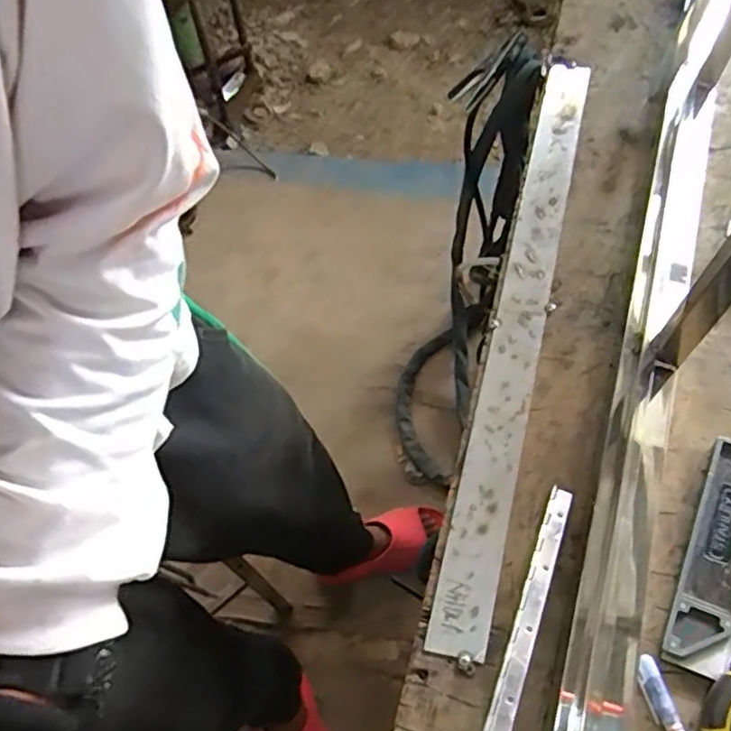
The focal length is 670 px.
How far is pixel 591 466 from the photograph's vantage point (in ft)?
1.74

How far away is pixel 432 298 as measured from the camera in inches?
61.16

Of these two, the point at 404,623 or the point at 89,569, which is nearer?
the point at 89,569

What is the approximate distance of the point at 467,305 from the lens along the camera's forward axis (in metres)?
1.46

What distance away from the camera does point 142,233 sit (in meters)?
0.32

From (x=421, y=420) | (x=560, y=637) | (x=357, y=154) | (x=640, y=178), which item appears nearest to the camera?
(x=560, y=637)

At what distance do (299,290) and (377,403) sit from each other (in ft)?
1.27

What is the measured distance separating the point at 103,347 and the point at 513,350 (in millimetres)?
378

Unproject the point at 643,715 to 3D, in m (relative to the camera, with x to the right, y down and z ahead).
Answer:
(0.191, 0.241, 0.419)

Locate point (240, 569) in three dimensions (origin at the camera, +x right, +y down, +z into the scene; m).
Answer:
(-0.183, 0.308, 1.022)

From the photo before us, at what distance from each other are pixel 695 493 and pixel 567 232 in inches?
11.52

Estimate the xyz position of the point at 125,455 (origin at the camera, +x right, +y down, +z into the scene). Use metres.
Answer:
(-0.111, 0.044, 0.334)

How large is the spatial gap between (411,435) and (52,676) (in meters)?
1.13

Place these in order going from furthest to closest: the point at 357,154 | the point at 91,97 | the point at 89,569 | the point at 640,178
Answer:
the point at 357,154 > the point at 640,178 > the point at 89,569 > the point at 91,97

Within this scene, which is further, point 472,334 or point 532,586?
point 472,334

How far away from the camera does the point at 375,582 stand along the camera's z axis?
1261 millimetres

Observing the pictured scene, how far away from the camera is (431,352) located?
1.48 m

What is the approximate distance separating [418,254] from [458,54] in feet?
2.75

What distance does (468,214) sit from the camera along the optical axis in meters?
1.34

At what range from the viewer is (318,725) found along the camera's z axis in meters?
1.12

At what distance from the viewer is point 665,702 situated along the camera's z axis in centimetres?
41.4

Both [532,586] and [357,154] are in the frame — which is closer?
[532,586]

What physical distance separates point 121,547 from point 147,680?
34.5 centimetres
